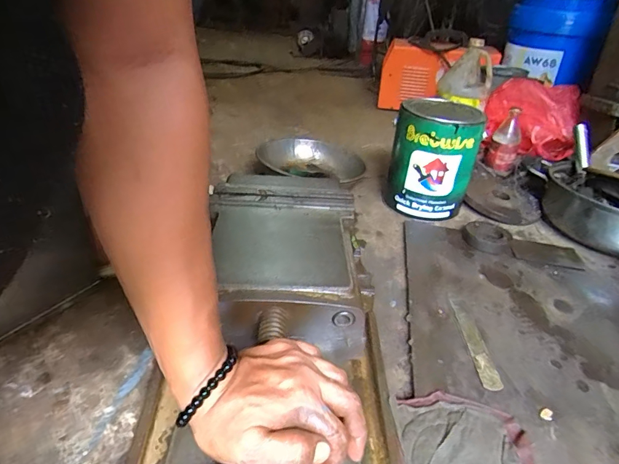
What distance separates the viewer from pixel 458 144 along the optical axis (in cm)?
75.7

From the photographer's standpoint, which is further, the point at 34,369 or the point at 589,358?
the point at 589,358

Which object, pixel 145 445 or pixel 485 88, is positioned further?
pixel 485 88

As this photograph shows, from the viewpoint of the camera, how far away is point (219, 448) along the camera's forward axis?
0.267 meters

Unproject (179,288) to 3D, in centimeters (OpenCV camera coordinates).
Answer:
(-8.3, 3.6, 26.4)

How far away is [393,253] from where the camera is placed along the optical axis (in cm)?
73.5

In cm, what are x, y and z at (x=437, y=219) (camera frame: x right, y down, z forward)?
(26.9, -2.6, 85.2)

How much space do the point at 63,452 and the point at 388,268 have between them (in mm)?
493

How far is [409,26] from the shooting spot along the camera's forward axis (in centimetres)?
192.4

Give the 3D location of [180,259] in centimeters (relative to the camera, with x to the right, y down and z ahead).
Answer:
(-8.2, 1.7, 26.0)

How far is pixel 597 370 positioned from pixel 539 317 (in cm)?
10.1

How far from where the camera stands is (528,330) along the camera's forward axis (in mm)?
565

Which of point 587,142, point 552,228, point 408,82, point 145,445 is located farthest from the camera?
point 408,82

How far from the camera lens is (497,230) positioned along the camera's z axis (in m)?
0.780

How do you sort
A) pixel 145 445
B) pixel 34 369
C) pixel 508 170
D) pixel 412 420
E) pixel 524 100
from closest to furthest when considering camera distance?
pixel 145 445, pixel 412 420, pixel 34 369, pixel 508 170, pixel 524 100

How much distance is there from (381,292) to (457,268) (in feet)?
0.505

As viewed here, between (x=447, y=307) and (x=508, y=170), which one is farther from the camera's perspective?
(x=508, y=170)

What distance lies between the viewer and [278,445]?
0.259 meters

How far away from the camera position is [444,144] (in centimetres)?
76.0

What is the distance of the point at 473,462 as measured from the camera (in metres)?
0.387

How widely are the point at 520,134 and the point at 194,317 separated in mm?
1110

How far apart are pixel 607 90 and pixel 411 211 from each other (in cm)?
70.5

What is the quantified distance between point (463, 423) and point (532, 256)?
42.5 centimetres
